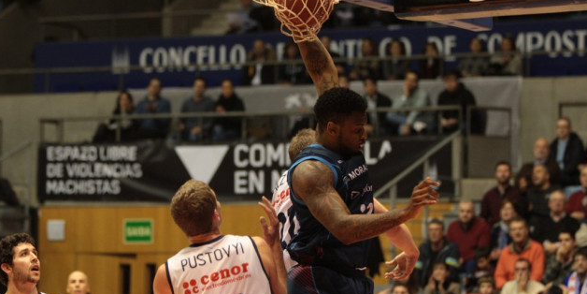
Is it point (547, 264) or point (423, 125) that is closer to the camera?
point (547, 264)

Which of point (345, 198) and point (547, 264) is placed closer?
point (345, 198)

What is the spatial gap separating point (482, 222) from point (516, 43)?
4.75 meters

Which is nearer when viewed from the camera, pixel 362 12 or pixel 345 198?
pixel 345 198

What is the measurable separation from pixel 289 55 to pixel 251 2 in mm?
3004

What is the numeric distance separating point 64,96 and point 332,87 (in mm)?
12516

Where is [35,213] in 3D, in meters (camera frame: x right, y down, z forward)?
(-3.77, 0.98, 16.43)

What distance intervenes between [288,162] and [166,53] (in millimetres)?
5331

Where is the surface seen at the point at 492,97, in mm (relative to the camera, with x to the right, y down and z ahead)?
(2761, -682, 15604)

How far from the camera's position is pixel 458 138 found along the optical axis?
14337 mm

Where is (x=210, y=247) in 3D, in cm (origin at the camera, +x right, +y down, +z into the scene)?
(-44, 53, 595)

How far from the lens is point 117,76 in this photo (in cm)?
1894

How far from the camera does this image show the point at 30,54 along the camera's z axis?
21627 mm

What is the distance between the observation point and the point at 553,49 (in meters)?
16.9

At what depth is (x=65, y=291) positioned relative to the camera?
1617 cm

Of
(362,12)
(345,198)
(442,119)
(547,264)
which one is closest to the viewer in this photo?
(345,198)

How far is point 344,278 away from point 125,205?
411 inches

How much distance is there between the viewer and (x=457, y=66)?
657 inches

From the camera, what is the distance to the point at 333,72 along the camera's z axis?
6958 millimetres

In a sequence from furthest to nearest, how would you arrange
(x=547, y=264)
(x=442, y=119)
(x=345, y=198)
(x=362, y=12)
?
(x=362, y=12), (x=442, y=119), (x=547, y=264), (x=345, y=198)

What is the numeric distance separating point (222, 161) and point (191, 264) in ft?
30.8

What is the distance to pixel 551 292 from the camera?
1146cm

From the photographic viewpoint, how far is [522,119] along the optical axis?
15.7 meters
